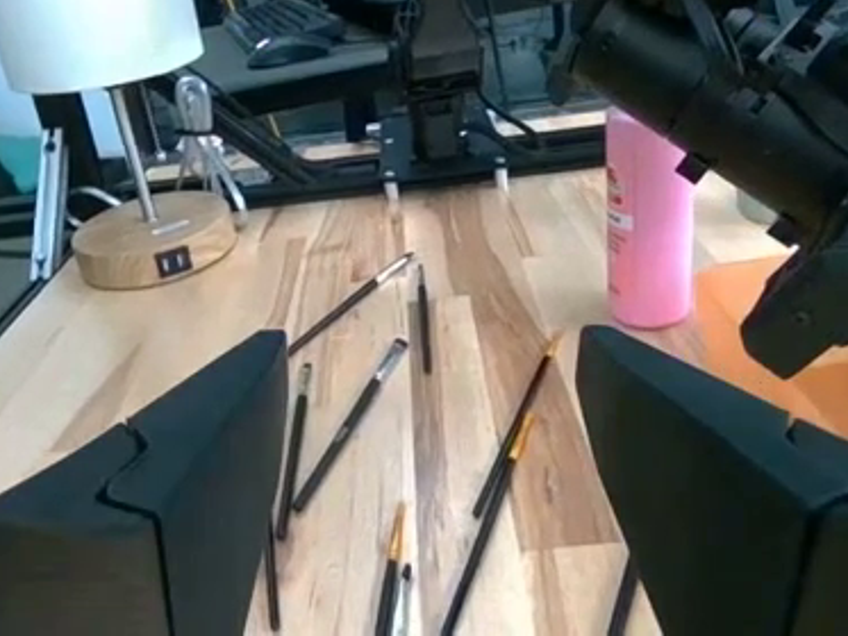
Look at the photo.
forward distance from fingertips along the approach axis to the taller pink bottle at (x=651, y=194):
30.6 cm
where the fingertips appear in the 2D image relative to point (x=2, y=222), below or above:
Below
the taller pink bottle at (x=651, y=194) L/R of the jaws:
Right
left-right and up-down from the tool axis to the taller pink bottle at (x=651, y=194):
Right by 14.6 cm, then down by 7.4 cm
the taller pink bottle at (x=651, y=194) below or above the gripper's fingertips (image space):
Above
